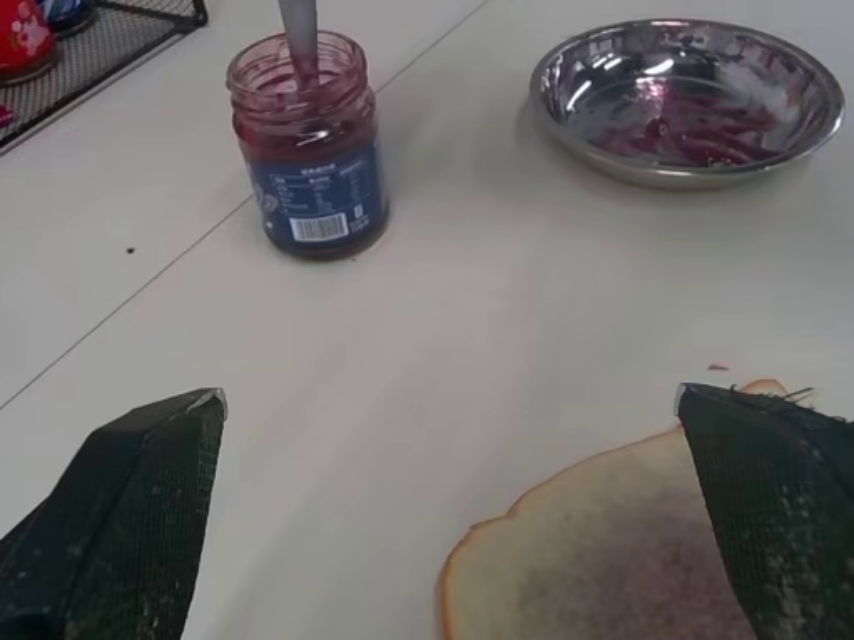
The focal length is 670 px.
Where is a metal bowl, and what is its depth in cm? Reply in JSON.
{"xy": [686, 101], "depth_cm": 33.4}
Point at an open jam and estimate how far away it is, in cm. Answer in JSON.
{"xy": [310, 144], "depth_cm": 24.4}
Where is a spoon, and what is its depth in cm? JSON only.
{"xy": [294, 20], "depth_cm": 23.4}
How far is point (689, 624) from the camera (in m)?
0.172
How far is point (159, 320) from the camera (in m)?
0.278
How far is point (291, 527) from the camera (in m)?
0.212
